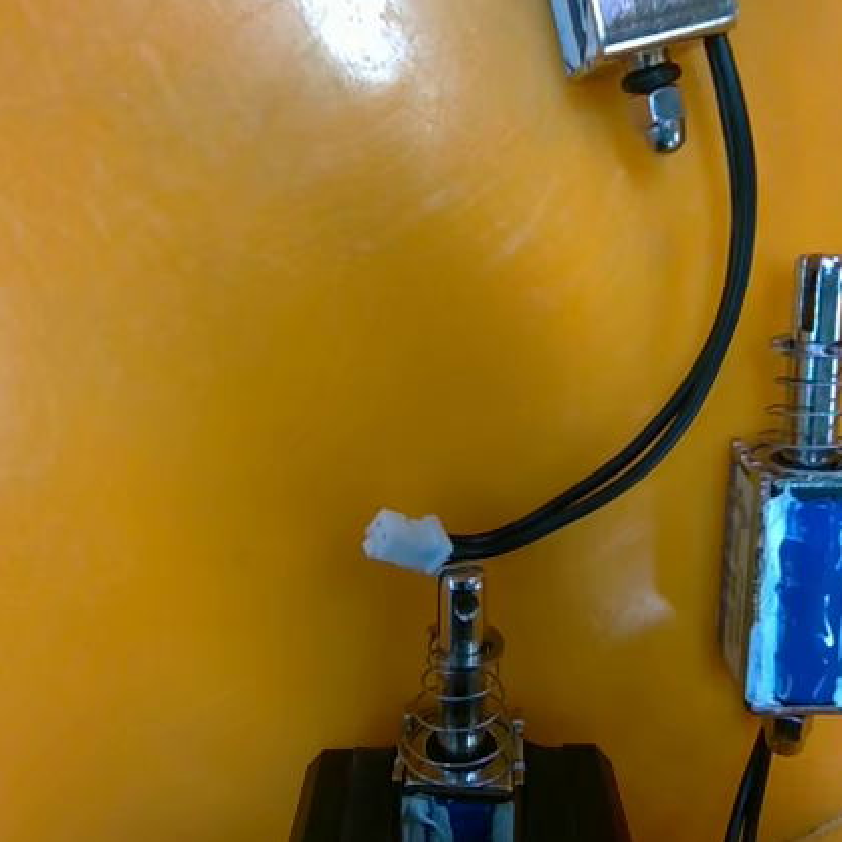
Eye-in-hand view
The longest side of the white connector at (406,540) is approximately 11 millimeters.
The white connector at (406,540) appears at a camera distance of 96 millimeters.
